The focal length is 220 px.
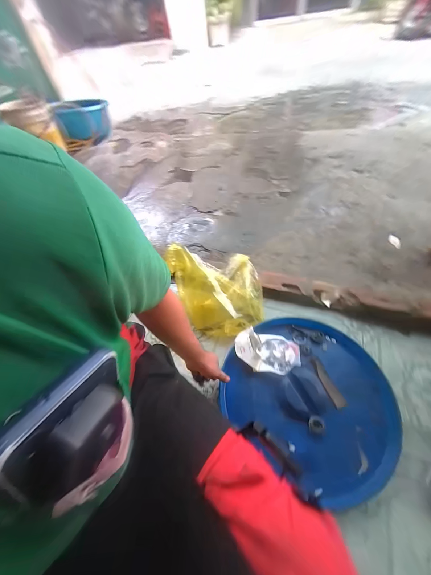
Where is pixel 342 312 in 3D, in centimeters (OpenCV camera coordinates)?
(43.4, 8.4, 74.0)

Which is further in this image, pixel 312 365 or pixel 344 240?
pixel 344 240

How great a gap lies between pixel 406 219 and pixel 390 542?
3.550 ft

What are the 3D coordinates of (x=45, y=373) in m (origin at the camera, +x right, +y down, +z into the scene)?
(-0.107, 0.054, 0.137)

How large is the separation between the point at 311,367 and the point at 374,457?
0.232m

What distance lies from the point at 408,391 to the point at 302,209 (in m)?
0.833

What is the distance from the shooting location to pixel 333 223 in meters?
1.022

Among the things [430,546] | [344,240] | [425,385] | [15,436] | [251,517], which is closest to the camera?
[15,436]

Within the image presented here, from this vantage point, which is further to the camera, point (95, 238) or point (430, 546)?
point (430, 546)

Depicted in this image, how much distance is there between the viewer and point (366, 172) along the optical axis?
3.931ft

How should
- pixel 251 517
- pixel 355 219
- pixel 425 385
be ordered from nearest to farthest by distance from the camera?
pixel 251 517 < pixel 425 385 < pixel 355 219

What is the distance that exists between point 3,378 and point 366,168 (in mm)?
1615

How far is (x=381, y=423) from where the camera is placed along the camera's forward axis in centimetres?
56.1

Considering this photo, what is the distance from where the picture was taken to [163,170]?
1.414m

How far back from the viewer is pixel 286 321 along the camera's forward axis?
733 mm

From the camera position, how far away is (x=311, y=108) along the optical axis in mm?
2167

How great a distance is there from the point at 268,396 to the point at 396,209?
1014 millimetres

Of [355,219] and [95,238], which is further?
[355,219]

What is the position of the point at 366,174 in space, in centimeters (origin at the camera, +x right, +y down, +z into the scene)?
(83.4, -62.4, 119.4)

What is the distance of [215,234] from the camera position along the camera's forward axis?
1.013m

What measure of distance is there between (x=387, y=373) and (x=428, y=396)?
9.4 centimetres

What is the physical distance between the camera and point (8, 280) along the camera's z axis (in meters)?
0.111

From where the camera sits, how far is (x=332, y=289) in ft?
2.498
